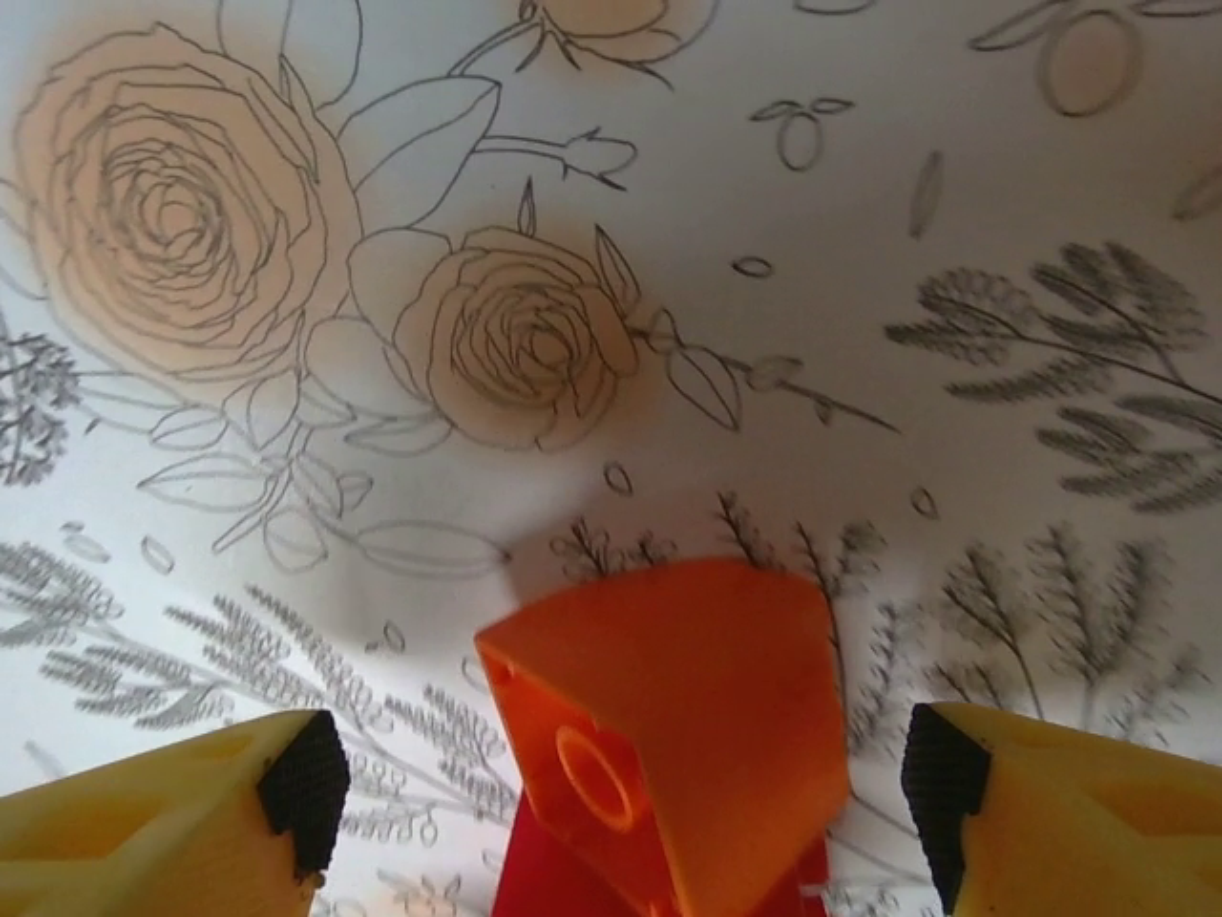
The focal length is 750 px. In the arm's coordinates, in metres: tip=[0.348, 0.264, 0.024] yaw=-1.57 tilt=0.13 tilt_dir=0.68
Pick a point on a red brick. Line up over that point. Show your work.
Red brick: pixel (573, 885)
Where the gripper would land: (626, 742)
Error right in the image ≈ -0.007 m
Error up in the image ≈ -0.018 m
Image right, in the arm's axes = (cos(yaw), sin(yaw)) = (cos(-1.57), sin(-1.57)) = (0.001, -1.000)
Image up, in the arm's axes = (-sin(yaw), cos(yaw)) = (1.000, 0.001)
Move = error right × image right + error up × image up = -0.007 × (0.001, -1.000) + (-0.018) × (1.000, 0.001) = (-0.018, 0.007) m
Target = tip + move = (0.348, 0.264) + (-0.018, 0.007) = (0.330, 0.271) m
Length of the move = √((-0.018)² + 0.007²) = 0.019 m
Lined up already (within 0.02 m)? 0.019 < 0.02, so yes
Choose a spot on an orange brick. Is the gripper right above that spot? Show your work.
Orange brick: pixel (669, 709)
Where the gripper would land: (626, 742)
Error right in the image ≈ 0.005 m
Error up in the image ≈ 0.016 m
Image right, in the arm's axes = (cos(yaw), sin(yaw)) = (cos(-1.57), sin(-1.57)) = (0.001, -1.000)
Image up, in the arm's axes = (-sin(yaw), cos(yaw)) = (1.000, 0.001)
Move = error right × image right + error up × image up = 0.005 × (0.001, -1.000) + 0.016 × (1.000, 0.001) = (0.016, -0.005) m
Target = tip + move = (0.348, 0.264) + (0.016, -0.005) = (0.364, 0.259) m
Length of the move = √(0.016² + (-0.005)²) = 0.017 m
Lined up (within 0.02 m)? 0.017 < 0.02, so yes
